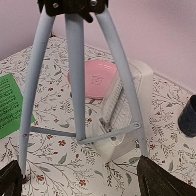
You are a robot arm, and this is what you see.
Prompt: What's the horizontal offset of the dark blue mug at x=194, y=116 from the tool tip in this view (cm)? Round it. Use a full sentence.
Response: Centering the tool tip on the dark blue mug at x=194, y=116 calls for a sideways translation of 28 cm right.

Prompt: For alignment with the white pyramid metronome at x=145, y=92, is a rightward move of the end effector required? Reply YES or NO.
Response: YES

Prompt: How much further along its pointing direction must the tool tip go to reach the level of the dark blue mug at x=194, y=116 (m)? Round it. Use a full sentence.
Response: The forward distance from the fingertips along the approach axis to the dark blue mug at x=194, y=116 is 0.14 m.

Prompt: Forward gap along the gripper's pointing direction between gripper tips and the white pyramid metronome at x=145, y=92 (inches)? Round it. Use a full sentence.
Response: In the gripper's forward direction, the gap from the tips to the white pyramid metronome at x=145, y=92 measures 4 in.

